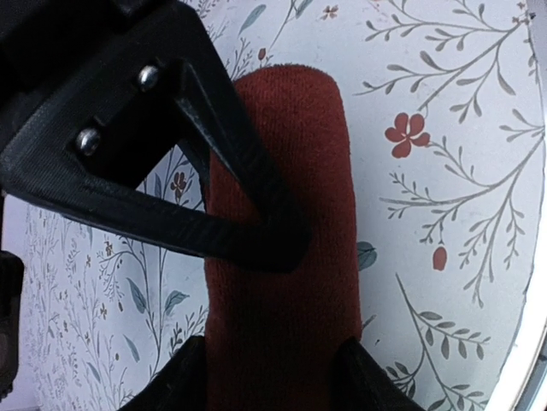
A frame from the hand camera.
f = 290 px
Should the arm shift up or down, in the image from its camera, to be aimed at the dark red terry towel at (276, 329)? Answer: up
